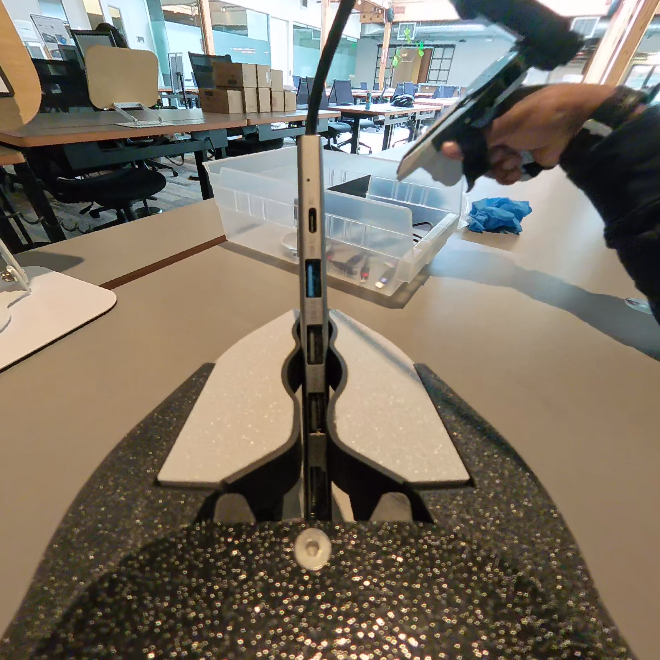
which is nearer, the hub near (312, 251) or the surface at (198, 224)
hub near (312, 251)
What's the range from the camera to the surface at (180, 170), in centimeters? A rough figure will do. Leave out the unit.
394
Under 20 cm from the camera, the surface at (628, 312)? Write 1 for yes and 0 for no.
0
